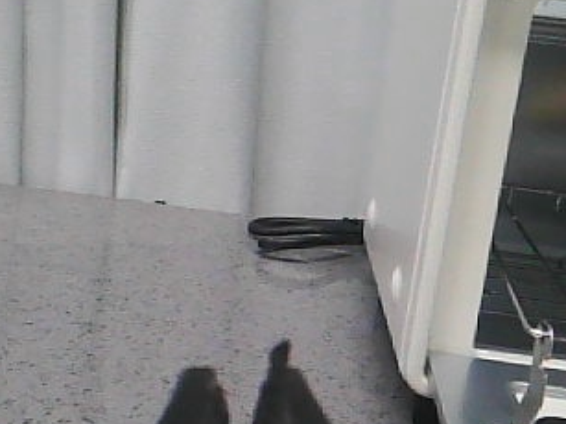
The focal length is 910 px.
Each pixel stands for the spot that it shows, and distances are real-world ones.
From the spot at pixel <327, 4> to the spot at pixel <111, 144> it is 19.2 centimeters.
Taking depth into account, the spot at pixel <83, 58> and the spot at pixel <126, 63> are 3.1 centimeters apart.
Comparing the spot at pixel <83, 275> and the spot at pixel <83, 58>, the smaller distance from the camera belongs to the spot at pixel <83, 275>.
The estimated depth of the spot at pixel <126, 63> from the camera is 65.8 centimeters.
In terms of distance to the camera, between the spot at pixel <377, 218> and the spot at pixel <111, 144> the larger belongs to the spot at pixel <111, 144>.
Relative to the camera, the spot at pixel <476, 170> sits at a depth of 34.2 centimeters.
